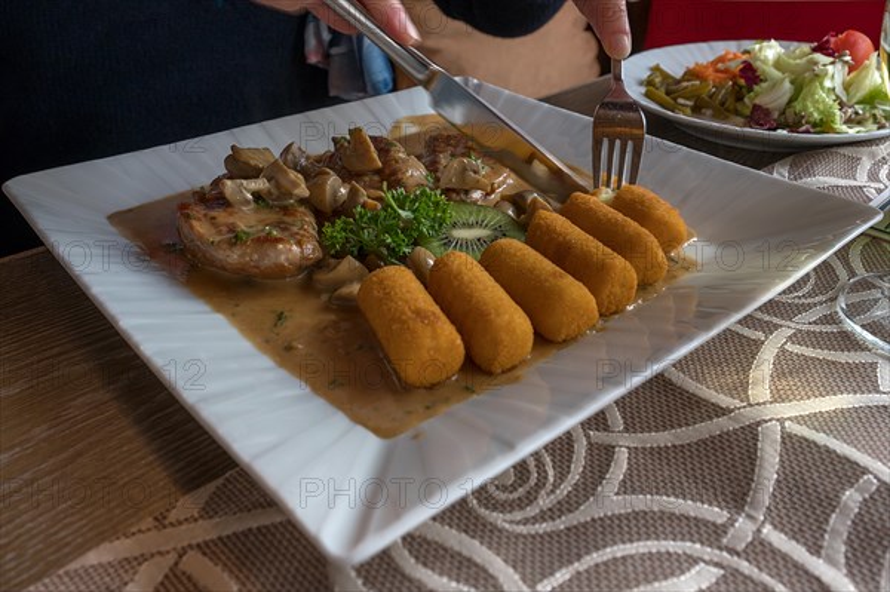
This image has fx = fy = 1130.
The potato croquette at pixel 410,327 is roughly 3cm across.
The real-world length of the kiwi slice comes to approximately 5cm.
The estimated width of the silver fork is 3cm.
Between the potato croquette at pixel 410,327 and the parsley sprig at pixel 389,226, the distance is 10cm.
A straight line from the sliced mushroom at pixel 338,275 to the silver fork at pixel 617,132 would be 20cm long.
